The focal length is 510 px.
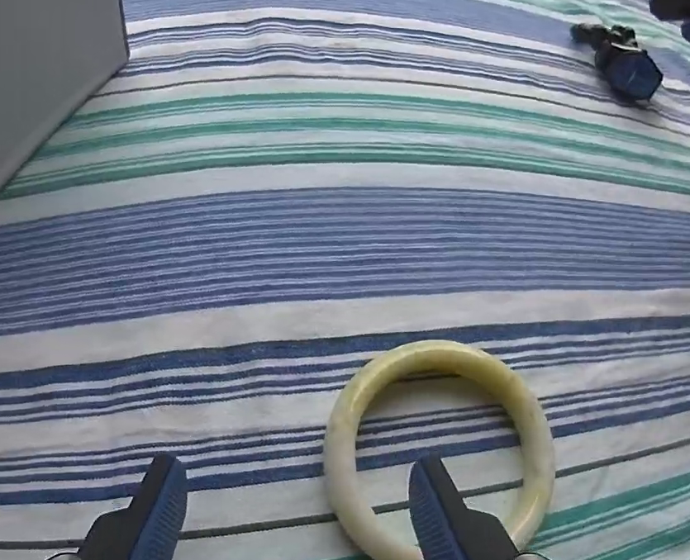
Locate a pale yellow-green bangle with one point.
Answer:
(464, 357)

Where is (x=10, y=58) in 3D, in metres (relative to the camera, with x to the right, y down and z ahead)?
(-0.127, -0.092, 0.156)

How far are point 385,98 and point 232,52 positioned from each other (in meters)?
0.085

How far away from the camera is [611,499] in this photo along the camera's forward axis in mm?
159

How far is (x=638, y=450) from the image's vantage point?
172 millimetres

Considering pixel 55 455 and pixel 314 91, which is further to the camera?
pixel 314 91

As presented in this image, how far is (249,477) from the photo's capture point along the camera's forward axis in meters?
0.144

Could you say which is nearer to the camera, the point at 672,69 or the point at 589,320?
the point at 589,320

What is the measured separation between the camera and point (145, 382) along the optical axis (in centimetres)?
15.3

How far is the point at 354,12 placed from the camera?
29.2cm

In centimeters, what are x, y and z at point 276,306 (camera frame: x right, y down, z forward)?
(-2.4, 0.9, 17.5)

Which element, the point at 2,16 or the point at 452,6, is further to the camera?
the point at 452,6

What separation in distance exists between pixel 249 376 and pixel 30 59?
15.8 centimetres

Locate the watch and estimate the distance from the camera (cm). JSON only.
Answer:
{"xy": [630, 72], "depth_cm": 29.4}

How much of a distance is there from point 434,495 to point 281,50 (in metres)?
0.237

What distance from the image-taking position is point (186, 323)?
0.547ft

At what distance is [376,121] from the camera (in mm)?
237

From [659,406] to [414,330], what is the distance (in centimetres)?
11.6

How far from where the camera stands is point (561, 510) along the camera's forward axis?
0.154 meters
